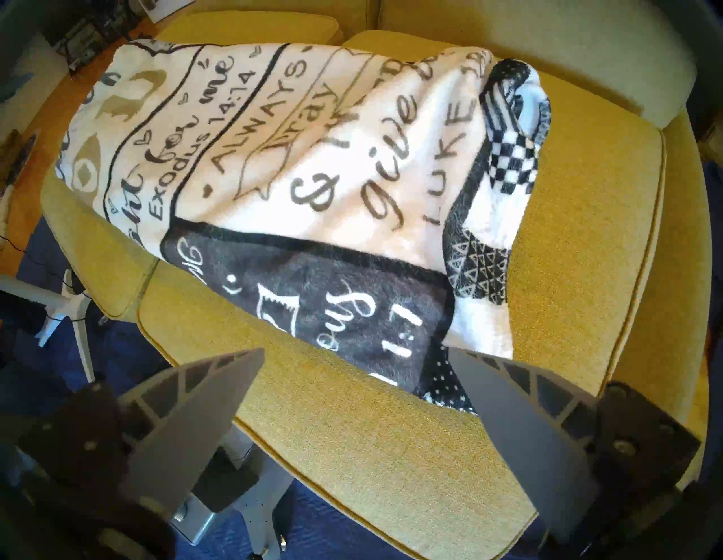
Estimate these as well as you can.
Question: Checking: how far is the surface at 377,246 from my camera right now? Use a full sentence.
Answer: Looking through the camera, the surface at 377,246 is about 8.7 in away.

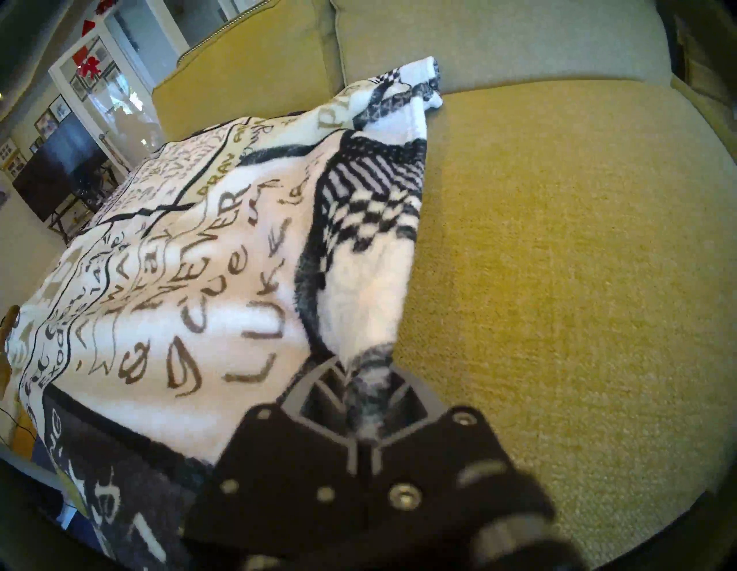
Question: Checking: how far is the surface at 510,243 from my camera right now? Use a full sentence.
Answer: Looking through the camera, the surface at 510,243 is about 6.4 in away.

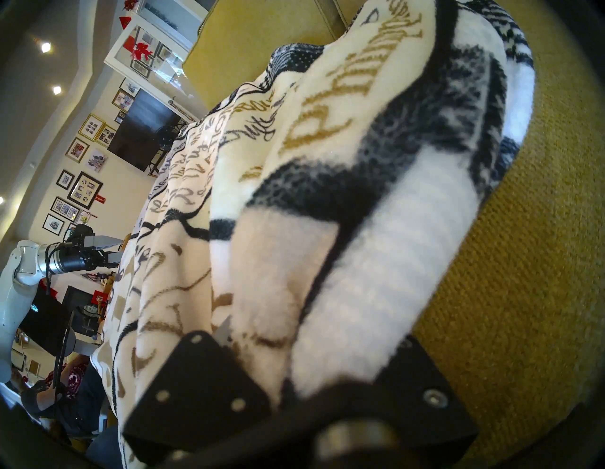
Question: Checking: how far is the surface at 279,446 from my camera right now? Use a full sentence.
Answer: Looking through the camera, the surface at 279,446 is about 1.6 in away.

